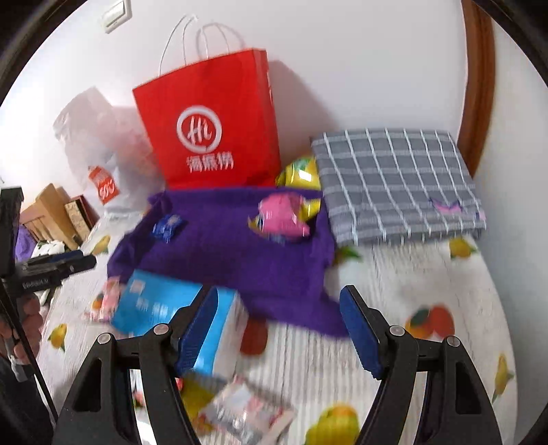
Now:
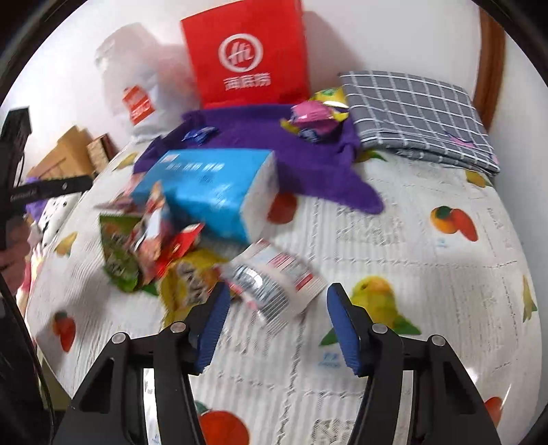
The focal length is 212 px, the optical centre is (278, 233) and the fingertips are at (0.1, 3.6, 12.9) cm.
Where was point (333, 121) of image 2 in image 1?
[303, 223]
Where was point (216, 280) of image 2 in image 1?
[203, 423]
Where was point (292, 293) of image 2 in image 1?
[266, 430]
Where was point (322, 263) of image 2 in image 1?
[292, 395]
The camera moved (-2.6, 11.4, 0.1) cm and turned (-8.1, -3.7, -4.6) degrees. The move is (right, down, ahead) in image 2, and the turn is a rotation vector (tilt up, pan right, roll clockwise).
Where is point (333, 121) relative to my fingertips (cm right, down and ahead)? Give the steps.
Same point in image 1: (303, 223)
Lens distortion: too large to triangulate
Estimated depth ≈ 25.1 cm
Right of the camera ≈ 7.4 cm
Down from the camera ≈ -15.2 cm
From the fingertips = (right, down, depth) − fingertips = (7.4, -15.2, 25.1) − (0.1, 3.6, 12.9) = (7.3, -18.8, 12.2) cm
Between the fingers? no
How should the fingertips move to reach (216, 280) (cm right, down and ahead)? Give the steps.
Same point in image 1: (203, 423)
Lens distortion: too large to triangulate
Estimated depth ≈ 15.3 cm
Right of the camera ≈ -4.7 cm
Down from the camera ≈ 3.6 cm
From the fingertips = (right, down, depth) − fingertips = (-4.7, 3.6, 15.3) − (0.1, 3.6, 12.9) = (-4.8, 0.0, 2.4) cm
Between the fingers? no
